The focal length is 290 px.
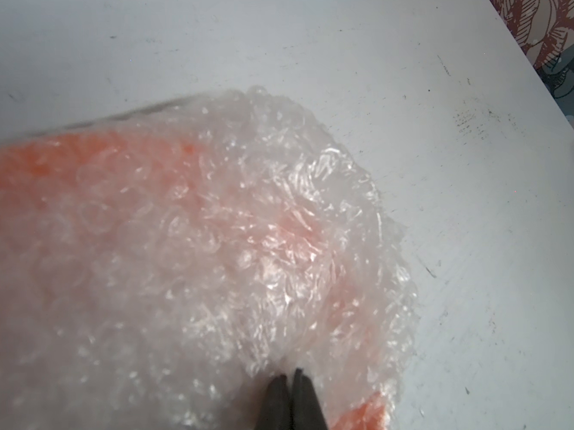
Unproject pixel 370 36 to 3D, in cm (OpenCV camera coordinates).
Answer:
(6.2, -12.2, 21.8)

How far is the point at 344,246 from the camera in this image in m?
0.119

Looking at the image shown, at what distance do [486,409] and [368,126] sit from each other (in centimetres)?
15.9

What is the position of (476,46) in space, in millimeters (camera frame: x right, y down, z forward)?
(203, -169, 316)

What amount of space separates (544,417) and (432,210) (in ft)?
0.429

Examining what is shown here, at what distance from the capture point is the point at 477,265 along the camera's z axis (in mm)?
184

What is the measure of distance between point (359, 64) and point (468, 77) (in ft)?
0.490

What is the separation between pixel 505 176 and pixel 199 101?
25.4cm

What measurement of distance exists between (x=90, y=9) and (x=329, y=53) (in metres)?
0.126

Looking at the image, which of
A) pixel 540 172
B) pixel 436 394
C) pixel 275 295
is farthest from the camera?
pixel 540 172

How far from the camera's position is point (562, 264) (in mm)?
240

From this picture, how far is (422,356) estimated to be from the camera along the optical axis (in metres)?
0.140

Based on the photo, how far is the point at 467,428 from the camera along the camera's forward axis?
0.451ft

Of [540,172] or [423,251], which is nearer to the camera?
[423,251]

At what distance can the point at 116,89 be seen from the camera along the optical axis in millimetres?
113

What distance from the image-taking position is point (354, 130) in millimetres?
172

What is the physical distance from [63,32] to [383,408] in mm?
184

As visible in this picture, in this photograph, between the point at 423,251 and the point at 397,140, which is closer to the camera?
the point at 423,251

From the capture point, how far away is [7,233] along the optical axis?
7.4 cm

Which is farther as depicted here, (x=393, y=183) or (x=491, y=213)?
(x=491, y=213)

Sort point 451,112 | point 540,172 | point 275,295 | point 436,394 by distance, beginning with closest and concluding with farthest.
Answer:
1. point 275,295
2. point 436,394
3. point 451,112
4. point 540,172

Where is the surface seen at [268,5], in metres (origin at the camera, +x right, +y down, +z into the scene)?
(-0.011, -0.114, 0.173)

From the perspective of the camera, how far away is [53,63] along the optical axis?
106mm
